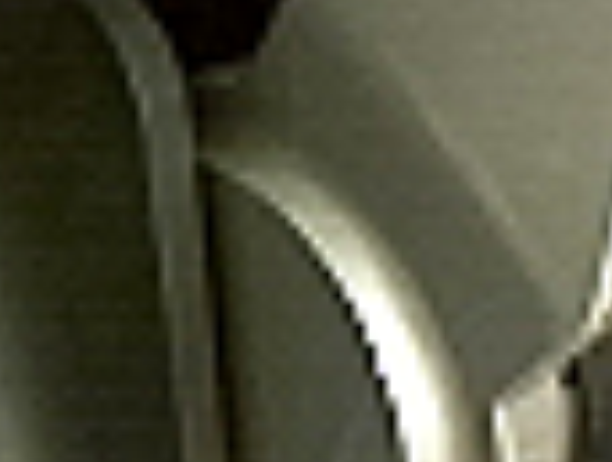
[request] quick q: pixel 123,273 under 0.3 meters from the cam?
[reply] yes
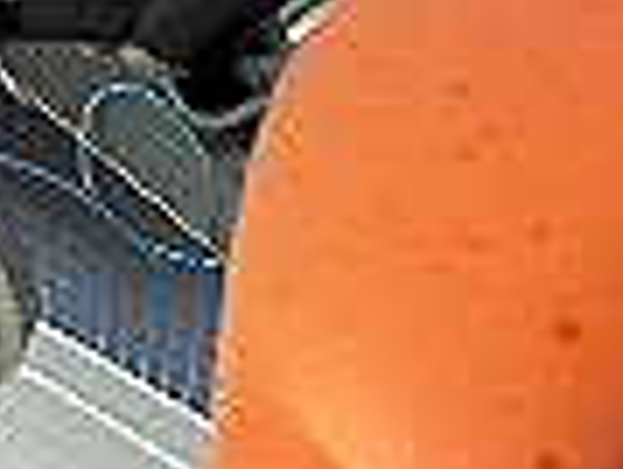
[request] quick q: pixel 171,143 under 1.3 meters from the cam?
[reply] yes
